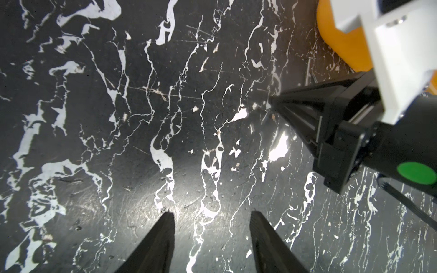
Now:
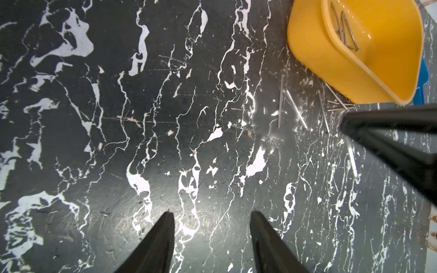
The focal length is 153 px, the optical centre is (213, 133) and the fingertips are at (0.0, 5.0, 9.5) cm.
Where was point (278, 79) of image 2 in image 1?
[305, 62]
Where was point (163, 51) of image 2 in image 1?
[191, 21]
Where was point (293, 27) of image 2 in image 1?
[321, 6]
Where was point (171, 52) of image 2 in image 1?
[199, 23]
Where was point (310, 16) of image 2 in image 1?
out of view
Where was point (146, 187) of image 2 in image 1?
[169, 164]
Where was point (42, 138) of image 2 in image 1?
[67, 103]
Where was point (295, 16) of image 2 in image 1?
out of view
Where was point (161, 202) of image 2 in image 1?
[183, 181]
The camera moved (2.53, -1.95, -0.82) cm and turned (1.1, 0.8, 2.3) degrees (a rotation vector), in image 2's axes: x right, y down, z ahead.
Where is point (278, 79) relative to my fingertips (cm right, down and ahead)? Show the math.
Match in image 1: (305, 62)
Lens distortion: small
With the camera's turn undone = (305, 62) rotated by (-1.1, -0.8, -2.3) degrees = (299, 63)
Parallax in x = 299 − 278 = 21 px
Pixels from centre = 299 − 213 = 86 px
Depth = (focal length × move right − pixels from centre × move ahead) ÷ parallax = (153 × 2.53 − 86 × (-0.82)) ÷ 21 = (387.09 − (-70.52)) ÷ 21 = 457.61 ÷ 21 = 21.8 cm
Right of the camera ≈ 9.3 cm
Down from the camera ≈ -7.2 cm
From the fingertips = (right, down, depth) − fingertips = (9.3, -7.2, 21.8) − (0.0, 5.0, 9.5) = (9.3, -12.2, 12.3) cm
Would the fingertips close on that exact spot? no
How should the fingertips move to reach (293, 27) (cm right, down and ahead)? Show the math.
Match in image 1: (321, 6)
Lens distortion: small
With the camera's turn undone = (321, 6) rotated by (-1.1, -0.8, -2.3) degrees = (311, 8)
Parallax in y = 8 − 27 = -19 px
Pixels from centre = 8 − 133 = -125 px
Depth = (focal length × move down − pixels from centre × move ahead) ÷ parallax = (153 × (-1.95) − (-125) × (-0.82)) ÷ (-19) = (-298.35 − 102.5) ÷ (-19) = -400.85 ÷ (-19) = 21.1 cm
Right of the camera ≈ 11.0 cm
Down from the camera ≈ -13.8 cm
From the fingertips = (right, down, depth) − fingertips = (11.0, -13.8, 21.1) − (0.0, 5.0, 9.5) = (11.0, -18.8, 11.6) cm
Would the fingertips close on that exact spot? no
